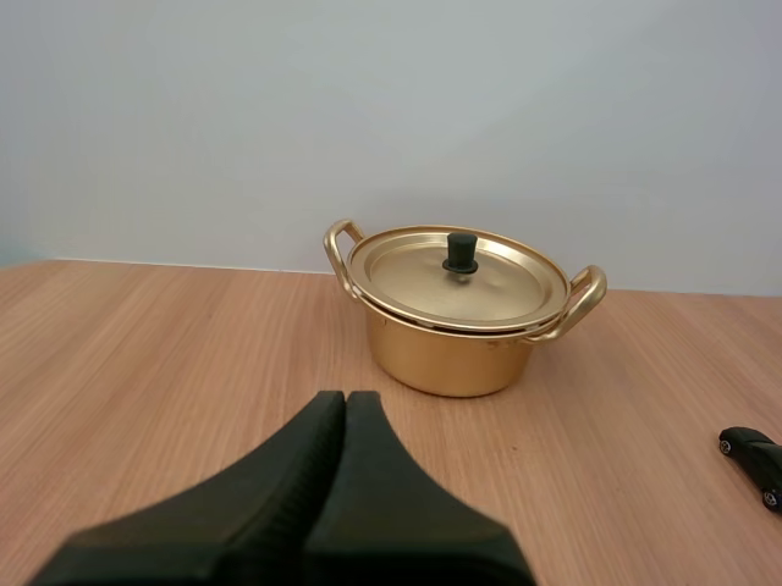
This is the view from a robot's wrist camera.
Prompt: So how long's the lid? Roughly is fine. Say it as you would aloud.
Response: One hundred sixty-one millimetres

Prompt: What is the depth value of the lid? Roughly is fine. Say it as you would aloud.
Response: Three hundred forty-six millimetres

Prompt: Estimate the camera's range to the car. Roughly is fine. Say it as you would aloud.
Response: Three hundred millimetres

